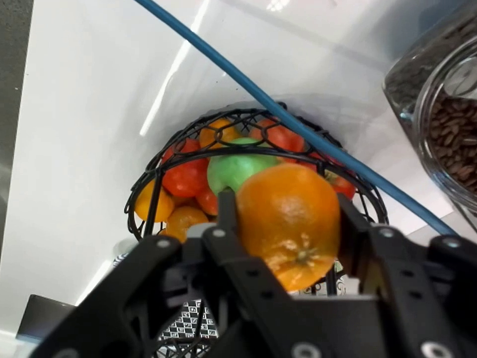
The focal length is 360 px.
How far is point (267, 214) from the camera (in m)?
0.14
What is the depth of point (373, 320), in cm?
8.9
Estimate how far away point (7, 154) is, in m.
2.04
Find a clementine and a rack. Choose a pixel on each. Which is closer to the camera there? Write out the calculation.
Clementine: at (287, 219), depth ≈ 13.9 cm
Rack: at (153, 201), depth ≈ 35.0 cm
Depths: 13.9 < 35.0
Answer: clementine
